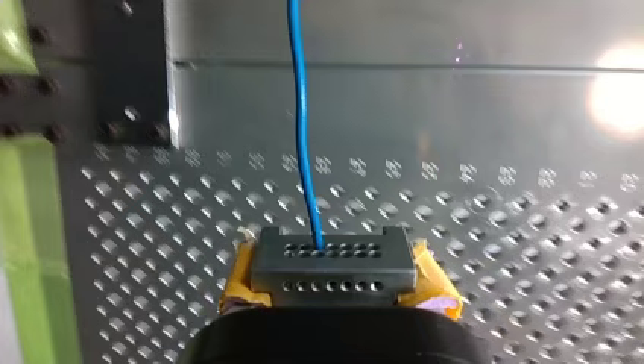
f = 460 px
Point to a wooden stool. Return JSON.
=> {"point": null}
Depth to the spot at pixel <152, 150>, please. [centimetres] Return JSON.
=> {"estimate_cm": 27.9}
